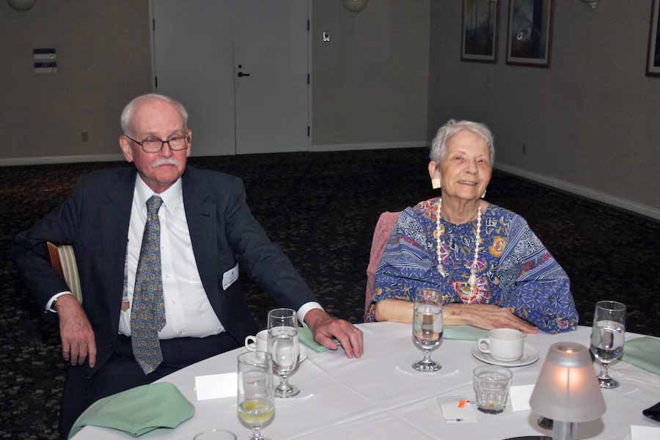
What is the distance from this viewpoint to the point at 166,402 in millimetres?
1657

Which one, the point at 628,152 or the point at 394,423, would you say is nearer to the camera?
the point at 394,423

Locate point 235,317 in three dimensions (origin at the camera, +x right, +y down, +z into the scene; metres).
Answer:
(-0.32, 0.33, 2.51)

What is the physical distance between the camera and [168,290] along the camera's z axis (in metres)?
2.39

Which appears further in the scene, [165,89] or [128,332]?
[165,89]

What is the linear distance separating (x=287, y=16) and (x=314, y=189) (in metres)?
3.30

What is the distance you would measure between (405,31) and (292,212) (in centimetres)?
491

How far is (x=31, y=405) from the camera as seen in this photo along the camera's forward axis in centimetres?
338

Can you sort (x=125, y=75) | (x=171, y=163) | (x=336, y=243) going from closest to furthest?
(x=171, y=163), (x=336, y=243), (x=125, y=75)

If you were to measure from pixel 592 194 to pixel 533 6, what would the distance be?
2.31 m

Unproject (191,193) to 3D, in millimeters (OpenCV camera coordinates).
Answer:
(-461, -89, 2484)

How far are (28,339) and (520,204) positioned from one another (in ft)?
16.4

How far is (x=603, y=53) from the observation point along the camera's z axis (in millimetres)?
7402

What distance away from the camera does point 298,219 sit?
6.88 m

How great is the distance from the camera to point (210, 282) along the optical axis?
2422 millimetres

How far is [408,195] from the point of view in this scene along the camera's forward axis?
7996mm

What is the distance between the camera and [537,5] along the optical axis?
27.4 ft

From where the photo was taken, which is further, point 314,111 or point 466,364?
point 314,111

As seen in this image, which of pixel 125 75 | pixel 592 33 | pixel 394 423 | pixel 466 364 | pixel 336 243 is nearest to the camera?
pixel 394 423

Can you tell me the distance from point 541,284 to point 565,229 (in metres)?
4.40

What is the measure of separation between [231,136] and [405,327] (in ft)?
28.2

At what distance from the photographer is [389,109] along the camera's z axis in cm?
1116

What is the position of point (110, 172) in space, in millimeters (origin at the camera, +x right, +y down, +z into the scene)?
(-742, -160, 2529)
